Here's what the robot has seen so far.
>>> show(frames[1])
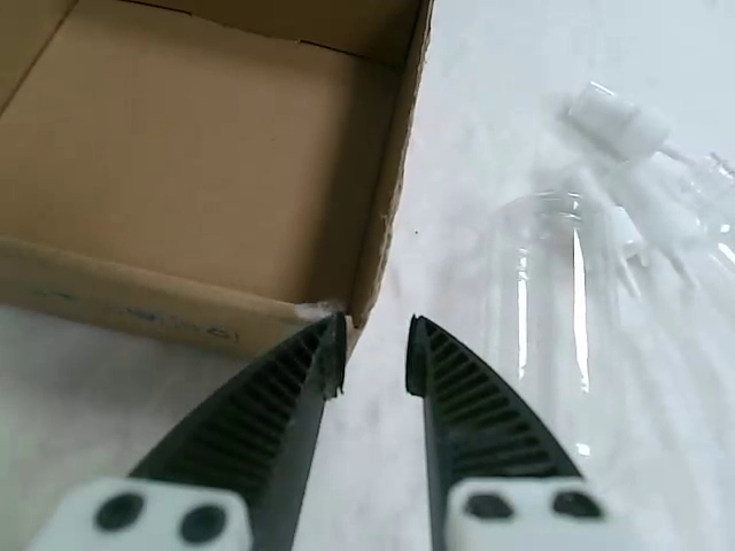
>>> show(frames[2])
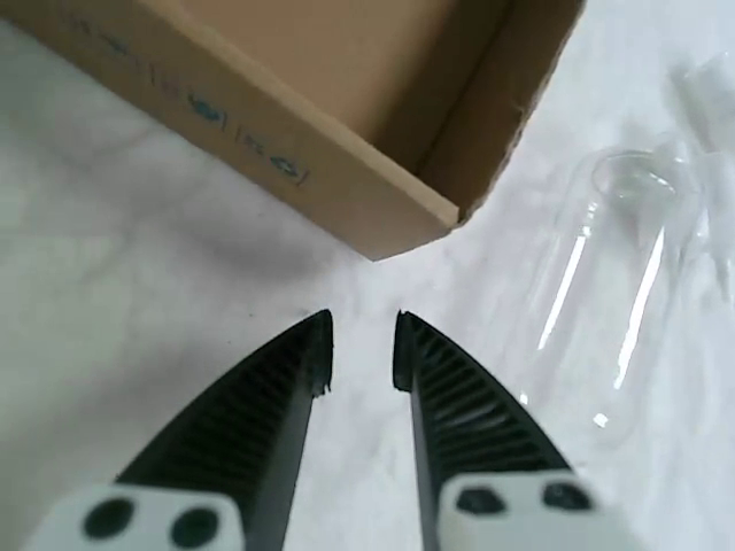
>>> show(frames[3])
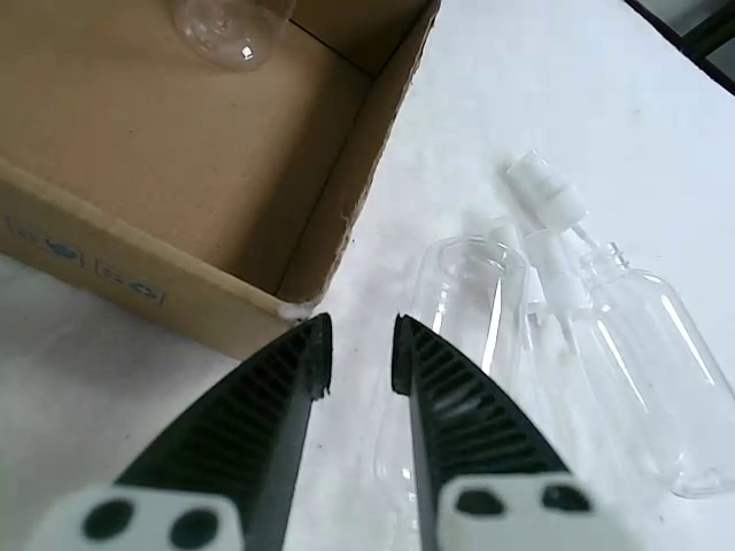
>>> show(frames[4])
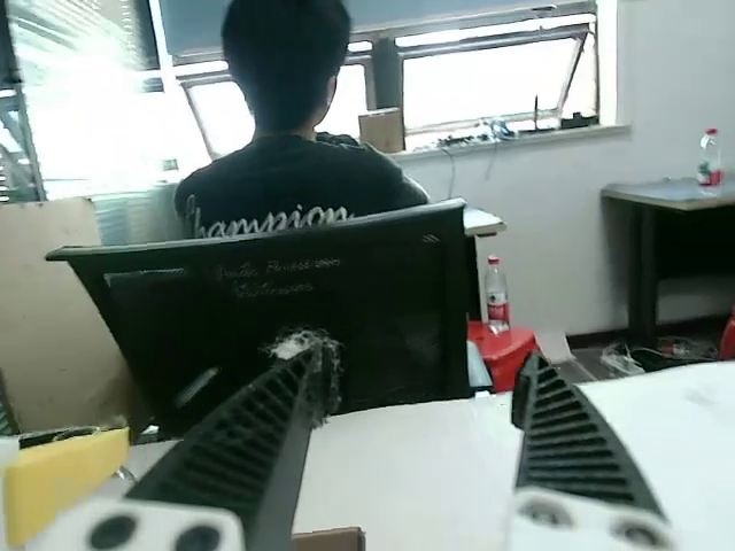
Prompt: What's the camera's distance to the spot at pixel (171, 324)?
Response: 26.7 inches

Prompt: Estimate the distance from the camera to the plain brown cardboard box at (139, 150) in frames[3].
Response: 7.9 inches

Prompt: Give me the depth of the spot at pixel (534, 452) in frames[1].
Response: 3.6 inches

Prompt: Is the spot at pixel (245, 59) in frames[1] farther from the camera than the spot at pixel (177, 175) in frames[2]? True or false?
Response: true

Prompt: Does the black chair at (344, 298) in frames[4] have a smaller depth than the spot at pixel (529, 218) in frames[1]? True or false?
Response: false

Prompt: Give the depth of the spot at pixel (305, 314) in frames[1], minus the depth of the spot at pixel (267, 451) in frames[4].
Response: 2.0 inches

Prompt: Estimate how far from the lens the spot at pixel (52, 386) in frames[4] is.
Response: 54.0 inches

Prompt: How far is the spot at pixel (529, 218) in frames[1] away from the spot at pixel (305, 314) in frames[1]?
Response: 6.8 inches

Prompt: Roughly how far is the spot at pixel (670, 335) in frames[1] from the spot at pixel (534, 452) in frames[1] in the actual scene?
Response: 8.4 inches

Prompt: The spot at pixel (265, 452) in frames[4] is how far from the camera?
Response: 3.7 inches

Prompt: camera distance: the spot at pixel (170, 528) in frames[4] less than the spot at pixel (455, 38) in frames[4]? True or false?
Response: true

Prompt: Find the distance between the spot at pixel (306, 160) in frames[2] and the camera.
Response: 5.4 inches

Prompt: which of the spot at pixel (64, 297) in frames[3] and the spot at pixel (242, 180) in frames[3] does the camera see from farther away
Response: the spot at pixel (242, 180) in frames[3]

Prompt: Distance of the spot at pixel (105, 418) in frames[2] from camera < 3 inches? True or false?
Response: false

